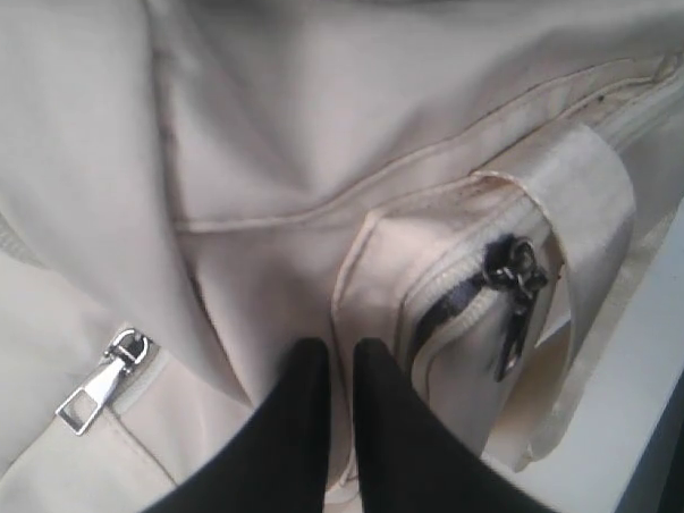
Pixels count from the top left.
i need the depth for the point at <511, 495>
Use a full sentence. The image puts the point at <511, 495> at a depth of 6.7 cm.
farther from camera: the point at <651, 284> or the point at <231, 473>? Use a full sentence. Of the point at <651, 284> and the point at <231, 473>, the more remote from the camera is the point at <651, 284>.
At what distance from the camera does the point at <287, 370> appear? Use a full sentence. From where the picture was taken, the point at <287, 370> is about 10.1 cm away.
